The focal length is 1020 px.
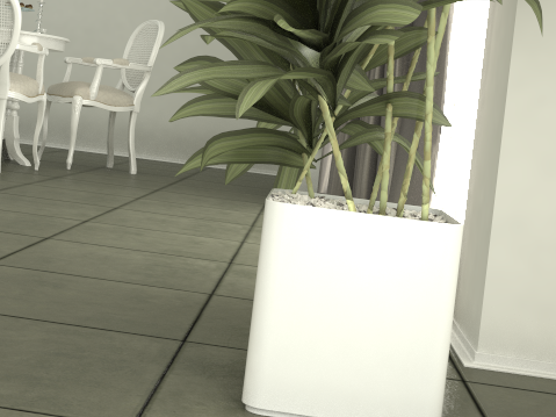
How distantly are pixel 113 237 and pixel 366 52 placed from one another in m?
1.93

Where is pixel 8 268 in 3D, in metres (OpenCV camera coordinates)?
(-0.73, 0.16, 2.76)

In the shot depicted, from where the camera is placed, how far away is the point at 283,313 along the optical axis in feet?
5.66

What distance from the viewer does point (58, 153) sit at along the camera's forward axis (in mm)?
7977

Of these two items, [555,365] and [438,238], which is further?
[555,365]

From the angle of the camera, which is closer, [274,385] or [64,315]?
[274,385]

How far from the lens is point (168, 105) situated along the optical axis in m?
8.73

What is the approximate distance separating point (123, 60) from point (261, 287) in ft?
16.6

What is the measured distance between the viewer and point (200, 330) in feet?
7.63

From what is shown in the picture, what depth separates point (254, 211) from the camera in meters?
5.25

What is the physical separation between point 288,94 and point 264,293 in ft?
1.48

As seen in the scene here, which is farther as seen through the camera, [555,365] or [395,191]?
[395,191]

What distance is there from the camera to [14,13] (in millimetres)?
5464

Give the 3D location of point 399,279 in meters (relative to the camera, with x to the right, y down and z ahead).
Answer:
(0.20, 0.11, 1.71)

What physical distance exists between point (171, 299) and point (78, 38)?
6462mm

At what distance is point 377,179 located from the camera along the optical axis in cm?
189

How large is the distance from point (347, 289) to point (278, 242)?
0.14 metres

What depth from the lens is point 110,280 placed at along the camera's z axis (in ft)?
9.16

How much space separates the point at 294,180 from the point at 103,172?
15.3 ft

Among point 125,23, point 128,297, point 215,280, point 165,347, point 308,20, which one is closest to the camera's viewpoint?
point 308,20

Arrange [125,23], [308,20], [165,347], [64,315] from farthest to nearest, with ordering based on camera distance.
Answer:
[125,23] > [64,315] > [165,347] > [308,20]

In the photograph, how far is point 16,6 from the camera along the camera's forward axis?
5456mm

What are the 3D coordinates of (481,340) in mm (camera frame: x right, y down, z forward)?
(448, 289, 2350)
